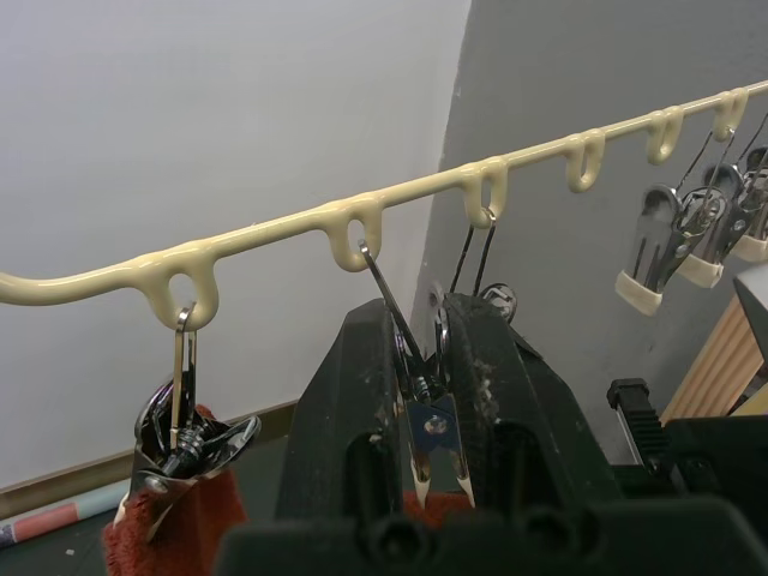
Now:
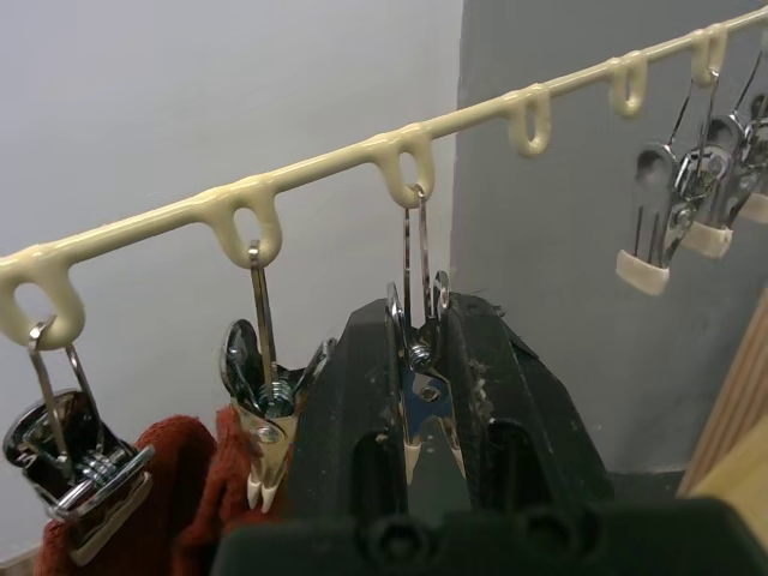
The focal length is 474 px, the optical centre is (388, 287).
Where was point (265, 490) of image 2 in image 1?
hidden
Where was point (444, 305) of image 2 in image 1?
on the gripper
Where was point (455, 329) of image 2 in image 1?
on the gripper
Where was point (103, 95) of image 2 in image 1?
[102, 39]
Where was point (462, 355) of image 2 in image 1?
on the gripper
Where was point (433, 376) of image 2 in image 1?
on the gripper
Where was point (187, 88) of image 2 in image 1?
[191, 45]
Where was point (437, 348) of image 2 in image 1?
on the gripper
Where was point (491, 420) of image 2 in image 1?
on the gripper
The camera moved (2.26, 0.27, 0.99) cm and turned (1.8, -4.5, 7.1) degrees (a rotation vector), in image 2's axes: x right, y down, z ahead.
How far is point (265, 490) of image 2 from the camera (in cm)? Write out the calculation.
Match in image 1: hidden, so can't triangulate
Depth by eye ≈ 11.7 cm
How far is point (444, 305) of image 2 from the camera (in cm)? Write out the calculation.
Match in image 1: it moves with the camera, so can't triangulate
Depth by eye ≈ 9.4 cm
